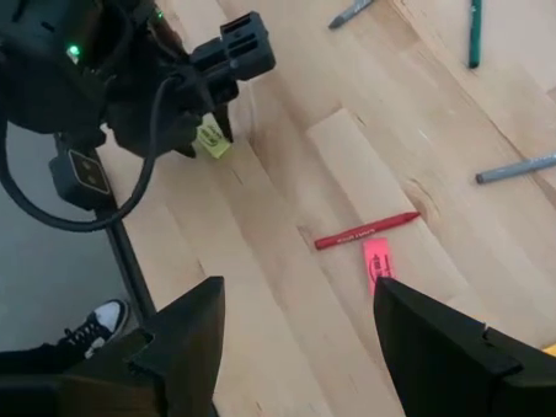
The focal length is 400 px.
### Is the red crayon at (364, 230) on the gripper's right or left side? Use a full sentence.
To grasp the red crayon at (364, 230), the jaws have to slide right.

### The pink eraser at (377, 261), left of the hand or right of it? Use a full sentence.
Aligning the TCP with the pink eraser at (377, 261) requires a shift to the right.

### I need the approach-axis distance from the fingertips to the red crayon at (364, 230). Use a full sentence.
Depth-wise, along the approach, the red crayon at (364, 230) lies in front of the fingers by 21.0 centimetres.

